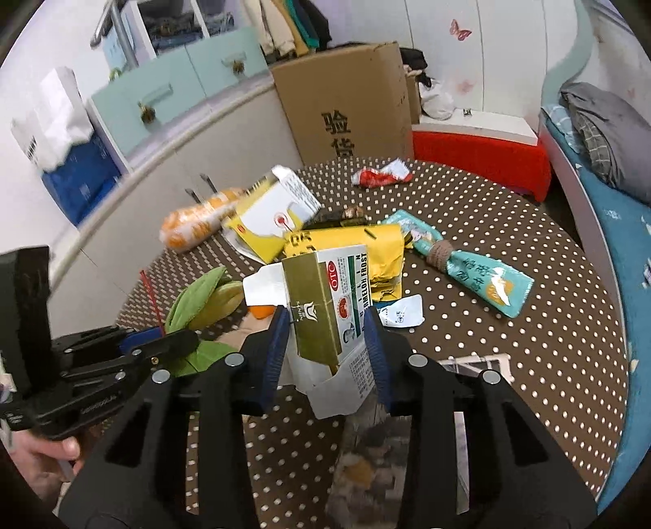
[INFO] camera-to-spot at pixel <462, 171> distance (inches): 10
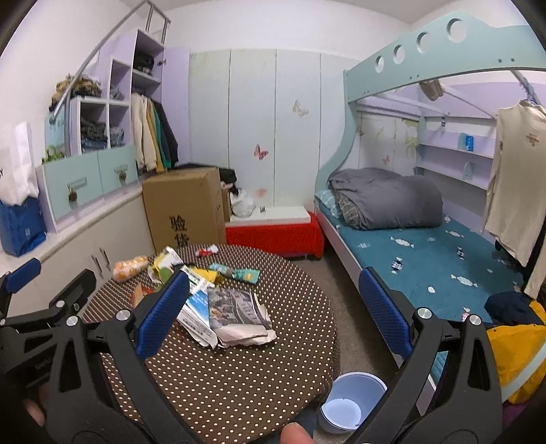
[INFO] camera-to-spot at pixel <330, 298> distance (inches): 51
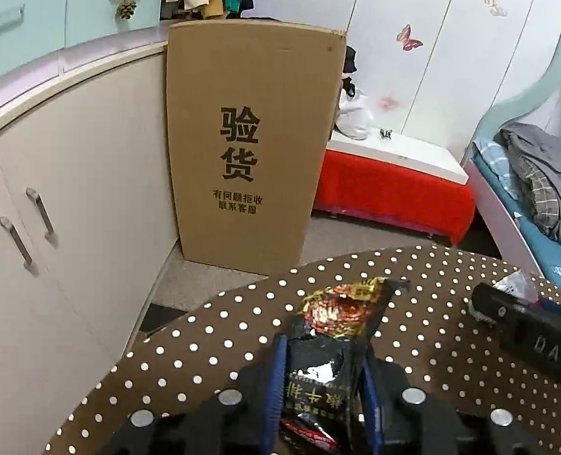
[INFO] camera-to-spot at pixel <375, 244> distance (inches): 49
